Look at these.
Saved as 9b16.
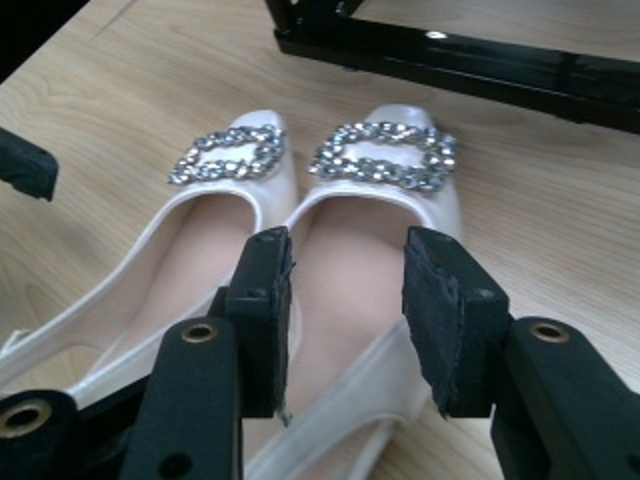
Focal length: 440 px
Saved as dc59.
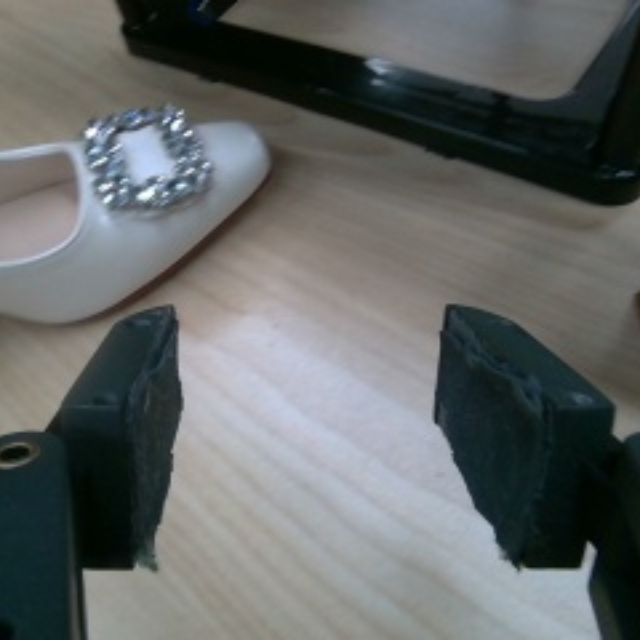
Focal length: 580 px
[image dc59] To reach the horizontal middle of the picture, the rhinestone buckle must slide right.
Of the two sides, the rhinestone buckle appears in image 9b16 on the right.
